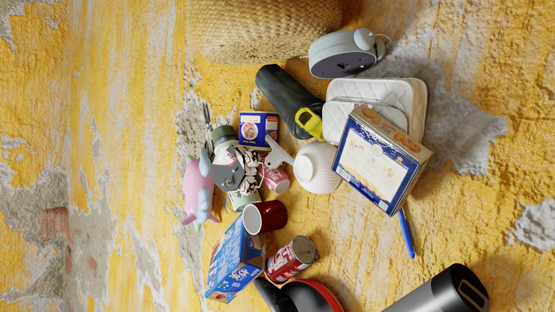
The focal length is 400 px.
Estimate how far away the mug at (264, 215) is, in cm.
94.5
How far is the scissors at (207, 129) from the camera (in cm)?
118.4
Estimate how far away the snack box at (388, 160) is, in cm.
67.8
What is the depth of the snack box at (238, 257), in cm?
101.1
